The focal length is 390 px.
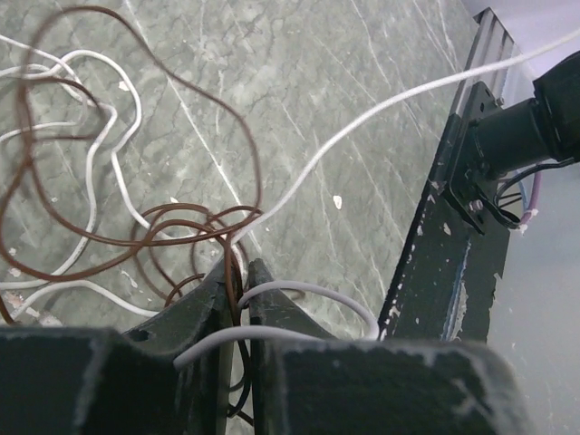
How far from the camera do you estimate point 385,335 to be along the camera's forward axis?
0.927 feet

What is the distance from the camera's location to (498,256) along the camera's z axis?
0.407 m

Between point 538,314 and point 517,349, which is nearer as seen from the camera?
point 517,349

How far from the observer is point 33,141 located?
0.562 feet

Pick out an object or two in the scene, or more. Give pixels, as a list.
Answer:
- brown cable (236, 291)

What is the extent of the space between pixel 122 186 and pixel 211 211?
0.051 meters

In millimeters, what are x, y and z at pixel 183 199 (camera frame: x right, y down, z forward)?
(-59, -10, 212)

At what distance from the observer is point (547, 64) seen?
2.044ft

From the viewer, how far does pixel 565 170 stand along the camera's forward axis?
2.005 feet

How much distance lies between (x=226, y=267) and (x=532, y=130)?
0.359 m

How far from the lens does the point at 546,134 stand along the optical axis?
36.4 cm

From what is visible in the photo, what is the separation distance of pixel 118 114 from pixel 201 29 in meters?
0.091

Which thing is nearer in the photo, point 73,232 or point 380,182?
point 73,232

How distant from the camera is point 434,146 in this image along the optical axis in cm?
39.4

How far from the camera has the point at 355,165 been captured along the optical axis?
31.1 cm

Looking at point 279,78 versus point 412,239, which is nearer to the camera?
point 279,78

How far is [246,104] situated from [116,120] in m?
0.088

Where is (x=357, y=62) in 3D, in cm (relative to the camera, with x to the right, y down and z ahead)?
(5.9, -13.6, 35.1)
